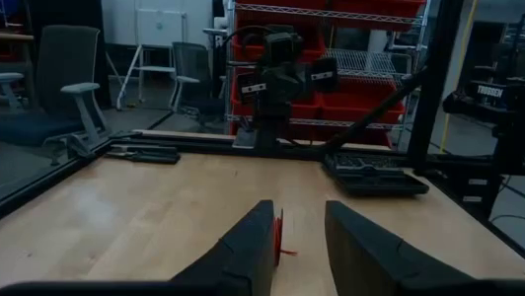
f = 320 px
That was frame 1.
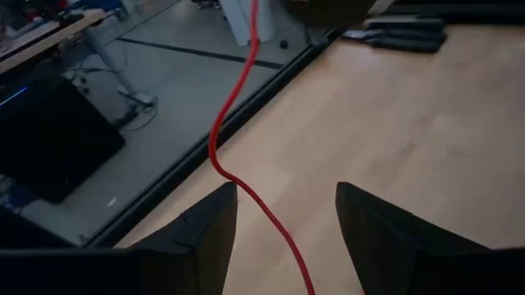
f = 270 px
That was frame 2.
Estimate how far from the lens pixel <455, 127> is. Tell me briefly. Roughly 0.27 m from the viewpoint.
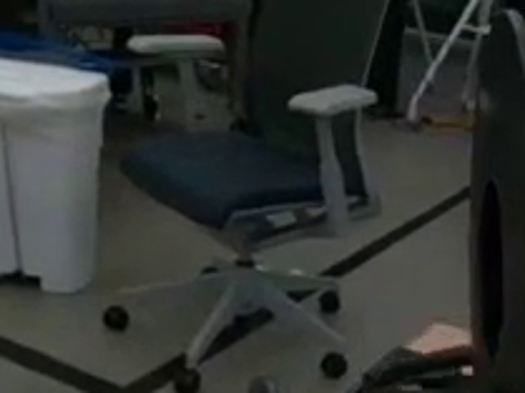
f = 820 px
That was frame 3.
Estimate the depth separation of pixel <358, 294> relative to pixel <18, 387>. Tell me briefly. It's 0.62 m farther away.
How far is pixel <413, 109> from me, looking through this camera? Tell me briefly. Looks like 5.20 m.
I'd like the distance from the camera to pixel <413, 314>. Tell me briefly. Depth: 2.59 m.
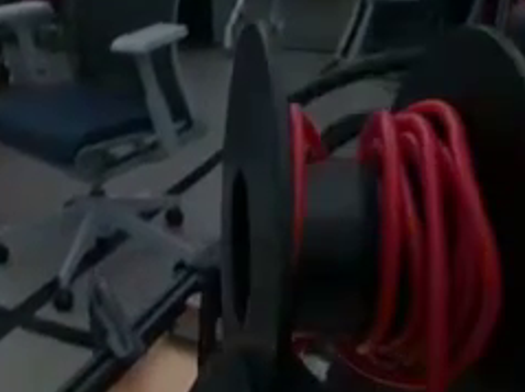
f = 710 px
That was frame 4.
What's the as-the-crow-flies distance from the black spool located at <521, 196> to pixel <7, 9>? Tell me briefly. About 2.40 m.
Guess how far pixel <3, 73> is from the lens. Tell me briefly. Roughly 3.90 m from the viewpoint.
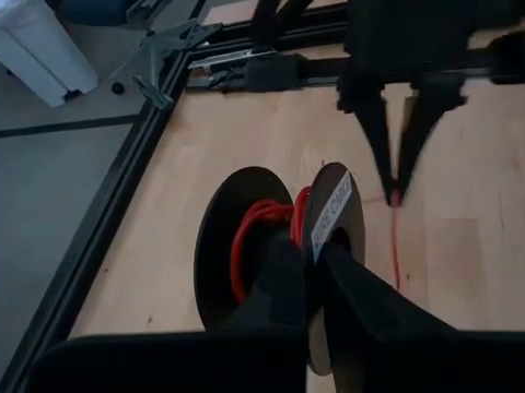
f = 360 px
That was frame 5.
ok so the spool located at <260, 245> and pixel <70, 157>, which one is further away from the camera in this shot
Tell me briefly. Pixel <70, 157> sits farther back.
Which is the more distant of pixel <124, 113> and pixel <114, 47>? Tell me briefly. Pixel <114, 47> is deeper.
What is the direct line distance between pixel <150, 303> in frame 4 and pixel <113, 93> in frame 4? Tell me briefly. About 1.73 m apart.
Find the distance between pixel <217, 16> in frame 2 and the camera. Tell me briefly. About 3.28 m.
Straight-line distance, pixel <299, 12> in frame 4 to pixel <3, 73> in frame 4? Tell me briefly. ~2.25 m
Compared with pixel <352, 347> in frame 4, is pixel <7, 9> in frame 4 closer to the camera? no
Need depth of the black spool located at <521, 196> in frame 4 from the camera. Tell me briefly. About 0.10 m.
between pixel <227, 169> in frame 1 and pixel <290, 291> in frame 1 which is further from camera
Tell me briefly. Pixel <227, 169> in frame 1 is farther.
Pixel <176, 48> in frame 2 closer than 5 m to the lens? yes
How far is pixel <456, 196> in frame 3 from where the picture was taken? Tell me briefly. I'd estimate 3.78 m.
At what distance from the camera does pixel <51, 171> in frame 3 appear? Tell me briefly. Estimated at 2.48 m.
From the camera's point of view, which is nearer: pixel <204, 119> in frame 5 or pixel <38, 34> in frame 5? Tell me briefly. The nearer one is pixel <204, 119> in frame 5.
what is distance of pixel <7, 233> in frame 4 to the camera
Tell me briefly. About 2.46 m from the camera.
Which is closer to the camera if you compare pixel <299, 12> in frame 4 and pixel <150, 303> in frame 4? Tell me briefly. Pixel <150, 303> in frame 4 sits closer.
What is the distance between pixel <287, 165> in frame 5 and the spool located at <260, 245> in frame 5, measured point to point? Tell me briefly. Around 0.29 m.
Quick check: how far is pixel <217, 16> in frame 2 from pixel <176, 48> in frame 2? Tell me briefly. Roughly 0.72 m in a straight line.
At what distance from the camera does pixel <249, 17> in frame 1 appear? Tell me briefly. Estimated at 1.89 m.
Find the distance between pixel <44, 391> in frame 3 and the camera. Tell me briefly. 2.07 m or so.
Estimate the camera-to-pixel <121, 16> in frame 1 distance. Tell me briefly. I'd estimate 4.53 m.
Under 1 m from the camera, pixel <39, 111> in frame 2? no
